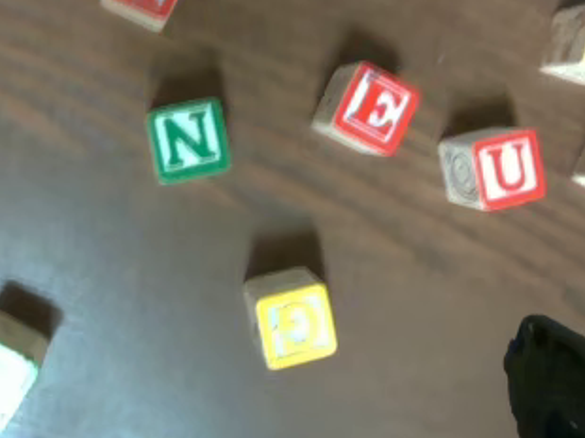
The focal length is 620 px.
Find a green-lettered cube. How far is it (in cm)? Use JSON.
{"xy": [189, 140], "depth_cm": 24.6}
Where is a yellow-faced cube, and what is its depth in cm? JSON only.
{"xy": [285, 295], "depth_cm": 25.3}
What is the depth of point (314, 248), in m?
0.285
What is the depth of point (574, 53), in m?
0.273
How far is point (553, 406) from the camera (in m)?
0.080
